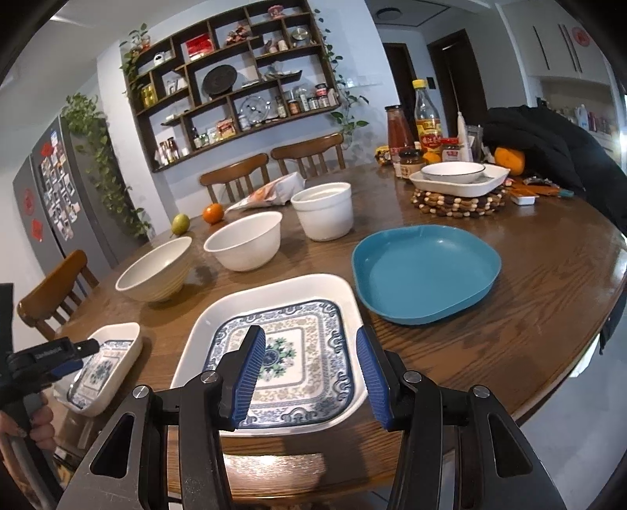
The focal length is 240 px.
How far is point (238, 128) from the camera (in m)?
1.195
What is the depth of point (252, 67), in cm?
109.0
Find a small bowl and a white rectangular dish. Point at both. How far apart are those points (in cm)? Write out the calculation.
Small bowl: at (245, 245), depth: about 26.7 cm
White rectangular dish: at (310, 383), depth: about 14.4 cm
Offset in the image plane: about 12.5 cm
Depth offset = 26.7 - 14.4 = 12.3 cm
Total distance = sqrt(offset in the image plane^2 + depth offset^2) = sqrt(12.5^2 + 12.3^2) = 17.5 cm
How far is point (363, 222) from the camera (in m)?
0.346
